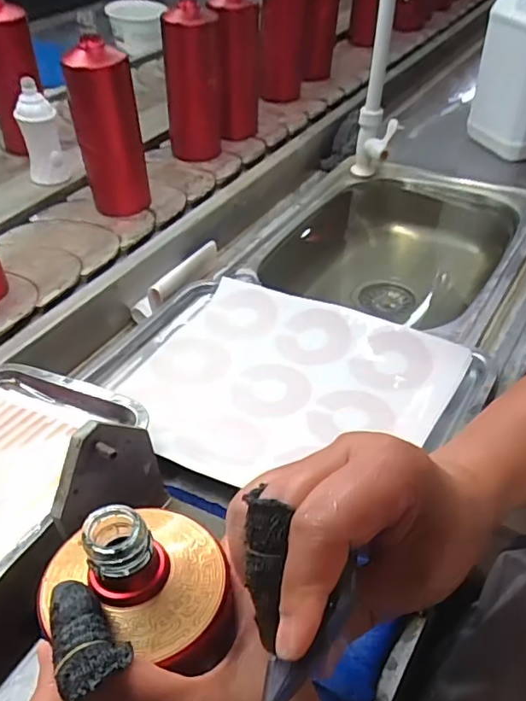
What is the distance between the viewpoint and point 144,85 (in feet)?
4.528

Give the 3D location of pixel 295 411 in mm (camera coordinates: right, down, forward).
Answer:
(33, 71, 567)

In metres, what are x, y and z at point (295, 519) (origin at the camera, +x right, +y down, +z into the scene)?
(0.010, 0.056, 0.171)

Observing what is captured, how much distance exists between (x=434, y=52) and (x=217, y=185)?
2.796ft

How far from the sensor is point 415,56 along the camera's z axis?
4.911 ft

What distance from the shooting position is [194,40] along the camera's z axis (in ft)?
3.244

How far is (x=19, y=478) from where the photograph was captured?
0.439 m

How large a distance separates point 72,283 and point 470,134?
0.763m

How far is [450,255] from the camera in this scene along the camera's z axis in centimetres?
91.0

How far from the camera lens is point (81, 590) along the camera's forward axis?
0.642ft

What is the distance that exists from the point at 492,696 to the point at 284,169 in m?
0.914

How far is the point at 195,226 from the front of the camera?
82.3 centimetres

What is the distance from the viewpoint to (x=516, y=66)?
3.352ft

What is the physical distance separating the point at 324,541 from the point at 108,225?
75.3 cm

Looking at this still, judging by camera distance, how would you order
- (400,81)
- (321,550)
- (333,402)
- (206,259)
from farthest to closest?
(400,81) → (206,259) → (333,402) → (321,550)

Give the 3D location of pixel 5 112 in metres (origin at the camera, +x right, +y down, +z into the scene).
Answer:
(-0.420, -0.353, 1.034)

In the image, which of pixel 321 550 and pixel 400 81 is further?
pixel 400 81

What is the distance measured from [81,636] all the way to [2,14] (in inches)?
41.06

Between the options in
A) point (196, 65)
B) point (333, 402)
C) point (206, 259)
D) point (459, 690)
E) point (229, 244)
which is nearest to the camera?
point (459, 690)

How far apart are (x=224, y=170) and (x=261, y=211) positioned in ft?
0.292

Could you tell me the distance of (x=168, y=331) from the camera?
668 mm

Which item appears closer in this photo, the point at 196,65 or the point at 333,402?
the point at 333,402

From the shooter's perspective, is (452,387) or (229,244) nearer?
(452,387)
